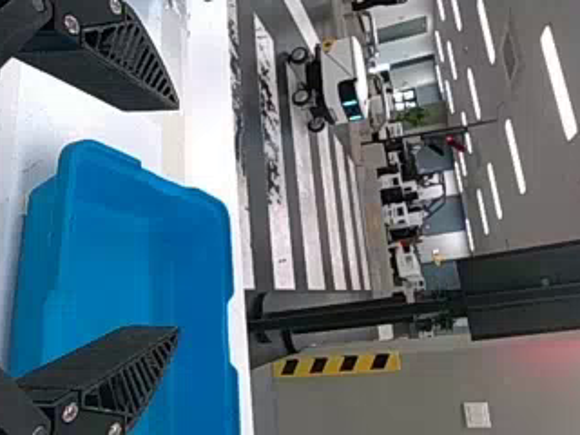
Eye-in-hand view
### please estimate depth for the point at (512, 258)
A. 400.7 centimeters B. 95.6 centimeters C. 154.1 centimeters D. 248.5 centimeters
C

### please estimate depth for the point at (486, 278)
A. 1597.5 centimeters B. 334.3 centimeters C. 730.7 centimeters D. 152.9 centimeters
D

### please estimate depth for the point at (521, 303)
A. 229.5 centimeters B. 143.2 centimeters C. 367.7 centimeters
B

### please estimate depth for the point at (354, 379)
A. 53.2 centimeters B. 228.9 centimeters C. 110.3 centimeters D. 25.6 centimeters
B

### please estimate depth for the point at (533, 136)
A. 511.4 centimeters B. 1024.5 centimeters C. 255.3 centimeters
A

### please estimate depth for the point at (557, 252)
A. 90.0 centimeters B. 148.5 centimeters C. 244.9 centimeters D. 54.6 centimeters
B

